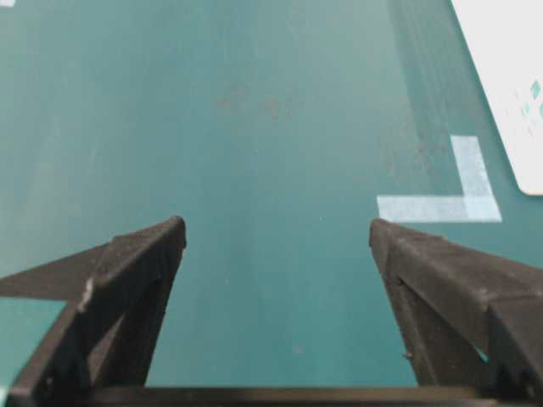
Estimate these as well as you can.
Distance from the basket located at (x=509, y=76) to the point at (x=39, y=124)? Write numbers in words. Answer: Twenty-nine centimetres.
I want to know how far the basket located at (x=509, y=76) is from the camera. Write numbers in words. Answer: Thirty-five centimetres.
Estimate how far from the lens the point at (x=125, y=214) is. Write numbers in words. Answer: Thirty centimetres.
Which one is farther, camera-wise: the point at (x=39, y=124) or the point at (x=70, y=13)? Answer: The point at (x=70, y=13).
depth of the point at (x=386, y=92) relative to the point at (x=189, y=270), how much more
Write numbers in words. Answer: Nine centimetres.
Depth reading at the point at (x=183, y=38)? Write numbers in words. Answer: Thirty-nine centimetres.
